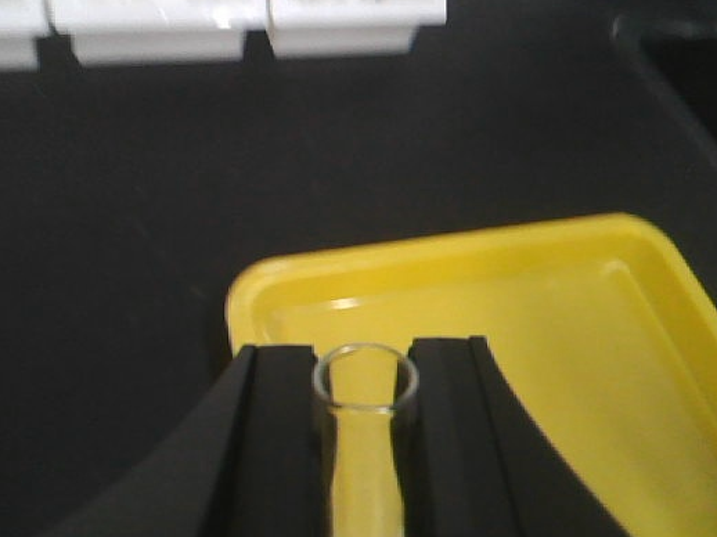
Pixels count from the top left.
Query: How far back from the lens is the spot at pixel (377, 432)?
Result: 10.4 cm, roughly.
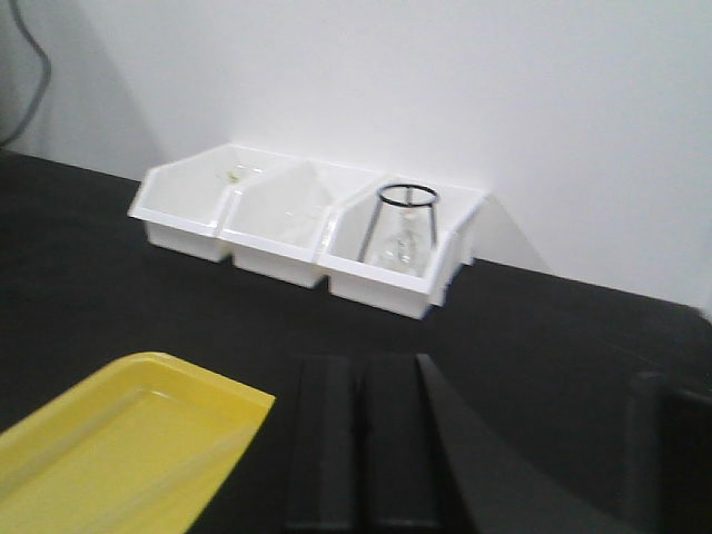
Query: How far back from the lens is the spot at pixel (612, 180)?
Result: 72.7 cm, roughly.
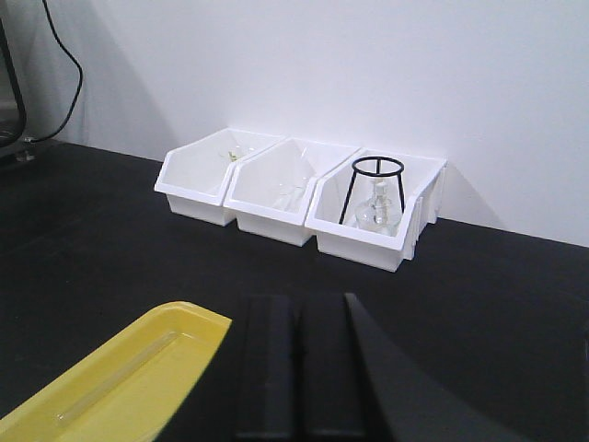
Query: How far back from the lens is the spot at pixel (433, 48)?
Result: 73.1 cm, roughly.
